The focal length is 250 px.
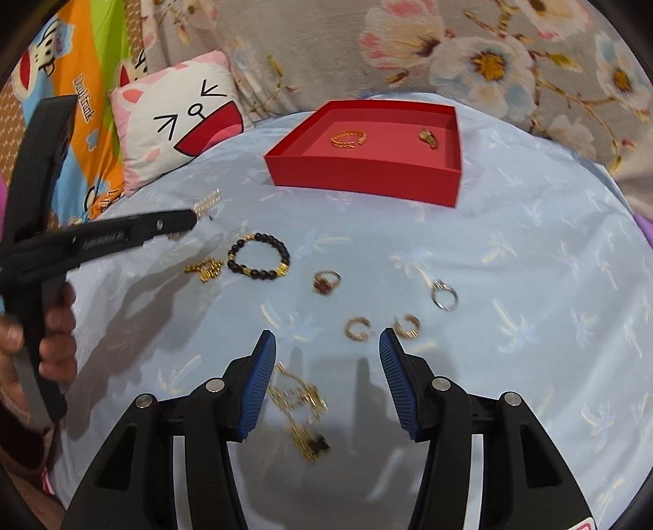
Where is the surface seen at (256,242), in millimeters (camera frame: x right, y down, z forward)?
(-72, -32, 247)

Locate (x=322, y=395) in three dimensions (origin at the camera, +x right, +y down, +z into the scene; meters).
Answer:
(-0.003, 0.073, 0.140)

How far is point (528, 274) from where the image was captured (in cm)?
17.5

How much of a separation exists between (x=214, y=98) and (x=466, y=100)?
0.572 m

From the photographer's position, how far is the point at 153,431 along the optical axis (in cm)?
4.7

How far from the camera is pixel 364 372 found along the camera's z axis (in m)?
0.147

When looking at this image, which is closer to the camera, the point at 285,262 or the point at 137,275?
the point at 285,262

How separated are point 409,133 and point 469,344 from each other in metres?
0.370

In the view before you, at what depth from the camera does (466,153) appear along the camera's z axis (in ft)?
1.060

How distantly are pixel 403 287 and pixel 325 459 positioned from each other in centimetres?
13.4

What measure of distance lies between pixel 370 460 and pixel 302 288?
0.445ft

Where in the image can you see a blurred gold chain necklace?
(300, 408)

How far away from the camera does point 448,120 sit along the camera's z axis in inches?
13.94

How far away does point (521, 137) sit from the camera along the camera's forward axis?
0.307 meters

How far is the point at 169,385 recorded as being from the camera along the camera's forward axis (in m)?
0.149

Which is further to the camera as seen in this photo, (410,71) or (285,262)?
(410,71)

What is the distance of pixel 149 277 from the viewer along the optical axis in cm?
23.5

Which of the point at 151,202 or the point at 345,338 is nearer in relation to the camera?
the point at 345,338
